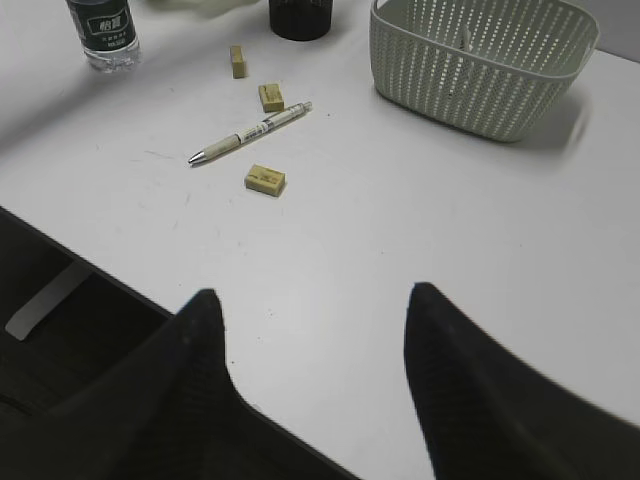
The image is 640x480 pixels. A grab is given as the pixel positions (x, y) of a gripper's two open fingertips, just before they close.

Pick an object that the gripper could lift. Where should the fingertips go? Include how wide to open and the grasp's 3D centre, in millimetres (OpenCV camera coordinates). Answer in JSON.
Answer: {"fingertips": [[222, 68], [253, 65]], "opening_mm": 34, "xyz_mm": [-94, -173, 552]}

